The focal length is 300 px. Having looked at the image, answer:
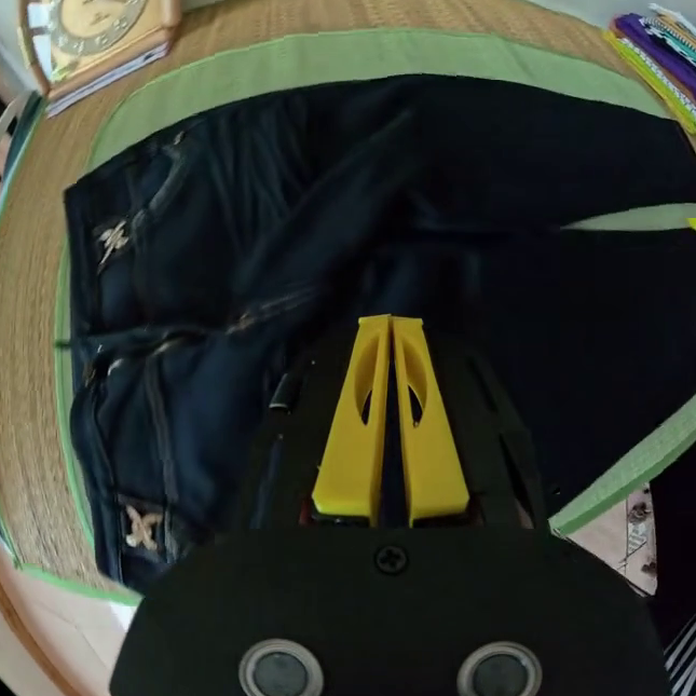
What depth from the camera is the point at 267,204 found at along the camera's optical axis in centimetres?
22.5

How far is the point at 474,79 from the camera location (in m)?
0.24

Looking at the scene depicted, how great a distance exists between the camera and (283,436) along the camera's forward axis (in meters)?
0.08

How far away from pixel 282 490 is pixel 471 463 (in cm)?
4.6

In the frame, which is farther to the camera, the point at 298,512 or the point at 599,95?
the point at 599,95

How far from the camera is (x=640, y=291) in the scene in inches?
8.03

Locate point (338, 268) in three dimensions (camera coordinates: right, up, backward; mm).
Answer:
(-8, 57, -214)

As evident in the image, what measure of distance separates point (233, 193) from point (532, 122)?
32.0 cm

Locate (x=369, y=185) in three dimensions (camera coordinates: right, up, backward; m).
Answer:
(0.014, 0.131, -0.223)

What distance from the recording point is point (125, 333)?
8.34 inches

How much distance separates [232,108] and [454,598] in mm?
370

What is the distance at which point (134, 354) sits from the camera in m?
0.21

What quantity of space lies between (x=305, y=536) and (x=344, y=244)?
0.20 metres

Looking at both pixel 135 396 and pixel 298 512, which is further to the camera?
pixel 135 396

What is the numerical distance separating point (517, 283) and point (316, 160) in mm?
195

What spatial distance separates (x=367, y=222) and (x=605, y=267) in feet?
0.74

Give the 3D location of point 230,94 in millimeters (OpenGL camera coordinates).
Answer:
(-147, 283, -262)

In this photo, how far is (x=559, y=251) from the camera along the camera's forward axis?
213 millimetres

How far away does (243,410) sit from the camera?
0.21m

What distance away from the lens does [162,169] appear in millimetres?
238

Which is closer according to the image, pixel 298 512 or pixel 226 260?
pixel 298 512
